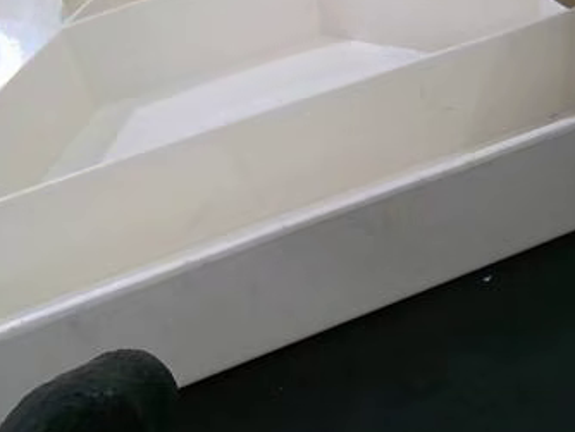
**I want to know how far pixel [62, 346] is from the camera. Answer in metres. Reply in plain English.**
Measured from the camera, pixel [62, 346] is 0.148 metres away.

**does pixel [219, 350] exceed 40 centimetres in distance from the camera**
nope

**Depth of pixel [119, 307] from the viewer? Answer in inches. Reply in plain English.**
Relative to the camera, pixel [119, 307] sits at a depth of 5.8 inches.

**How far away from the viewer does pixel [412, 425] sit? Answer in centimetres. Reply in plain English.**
The camera sees pixel [412, 425] at a depth of 15.0 centimetres.

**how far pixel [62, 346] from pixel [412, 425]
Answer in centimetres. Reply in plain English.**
The real-world distance between pixel [62, 346] and pixel [412, 425] is approximately 7.6 centimetres.

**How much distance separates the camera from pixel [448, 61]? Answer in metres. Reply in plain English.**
Seen from the camera, pixel [448, 61] lies at a depth of 0.195 metres.

